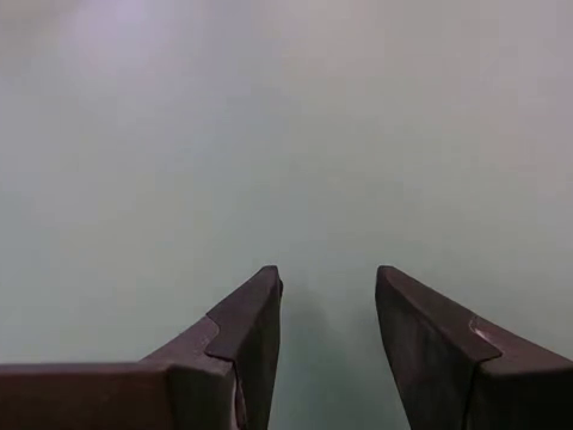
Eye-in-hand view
* **the surface at x=466, y=23 → the surface at x=239, y=130 length (centimetres):** 11.6
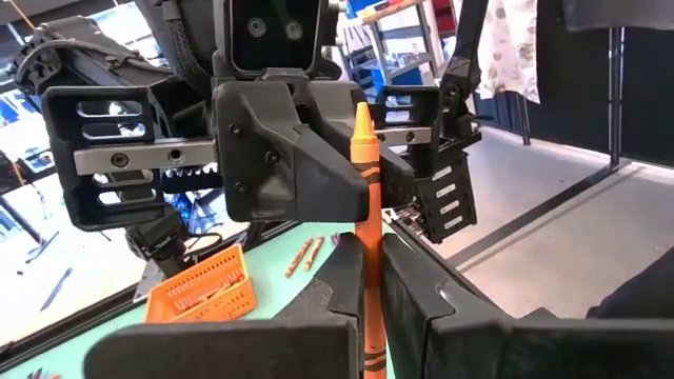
* **the surface at x=460, y=173 → the surface at x=449, y=186 length (centimetres):** 3.7
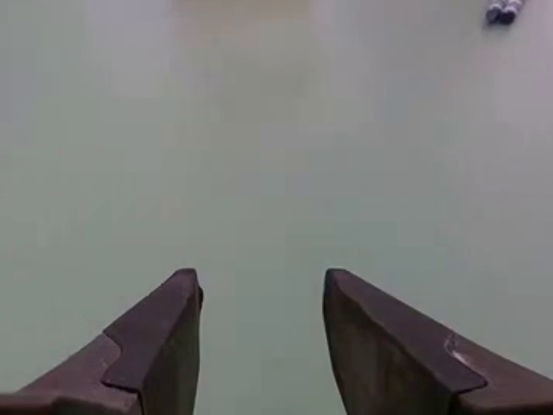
* **the surface at x=132, y=358 → the surface at x=291, y=332 length (centimetres):** 10.2
